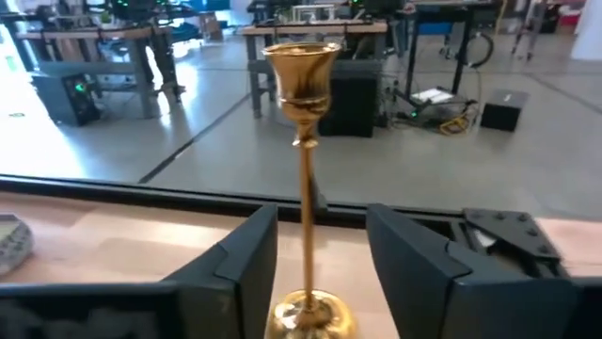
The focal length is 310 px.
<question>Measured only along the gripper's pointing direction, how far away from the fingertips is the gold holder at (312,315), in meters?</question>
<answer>0.053 m</answer>
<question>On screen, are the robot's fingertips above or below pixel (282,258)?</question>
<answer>above</answer>
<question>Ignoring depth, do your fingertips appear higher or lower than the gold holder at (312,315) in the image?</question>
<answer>higher</answer>
